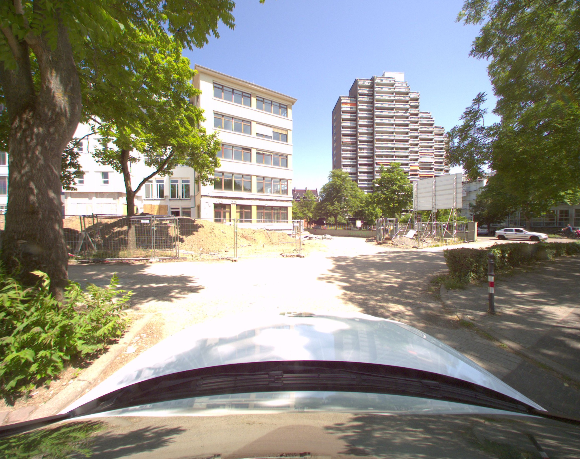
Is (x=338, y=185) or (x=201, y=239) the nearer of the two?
(x=201, y=239)

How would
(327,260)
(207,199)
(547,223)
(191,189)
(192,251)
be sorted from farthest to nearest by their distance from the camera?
(547,223)
(191,189)
(207,199)
(192,251)
(327,260)

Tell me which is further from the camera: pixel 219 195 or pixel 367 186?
pixel 367 186

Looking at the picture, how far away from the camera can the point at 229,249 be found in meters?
14.8

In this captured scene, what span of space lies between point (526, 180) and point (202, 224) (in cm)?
1826

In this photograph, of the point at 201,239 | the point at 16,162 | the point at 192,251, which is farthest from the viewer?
the point at 201,239

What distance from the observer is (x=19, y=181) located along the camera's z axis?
2.60m

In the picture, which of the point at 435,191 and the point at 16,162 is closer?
the point at 16,162

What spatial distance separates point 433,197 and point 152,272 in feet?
86.6

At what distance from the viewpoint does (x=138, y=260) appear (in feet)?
31.8

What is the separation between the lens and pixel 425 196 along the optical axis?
2478 cm

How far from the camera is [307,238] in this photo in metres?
27.8

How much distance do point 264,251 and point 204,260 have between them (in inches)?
162

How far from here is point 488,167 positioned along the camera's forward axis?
7.42m

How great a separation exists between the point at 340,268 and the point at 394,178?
2851 cm

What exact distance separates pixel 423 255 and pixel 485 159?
22.2 ft

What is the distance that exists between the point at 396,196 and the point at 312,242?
1645 centimetres

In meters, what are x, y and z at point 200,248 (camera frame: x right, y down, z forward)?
(-5.95, 1.28, 13.77)

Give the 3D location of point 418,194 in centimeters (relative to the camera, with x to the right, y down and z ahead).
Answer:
(1458, -386, 2549)

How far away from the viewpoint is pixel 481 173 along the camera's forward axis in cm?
807

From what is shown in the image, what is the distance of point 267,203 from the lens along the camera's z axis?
31769mm

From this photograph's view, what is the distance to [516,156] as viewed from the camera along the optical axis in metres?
7.24

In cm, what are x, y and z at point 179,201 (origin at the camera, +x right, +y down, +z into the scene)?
(-1712, -396, 3246)
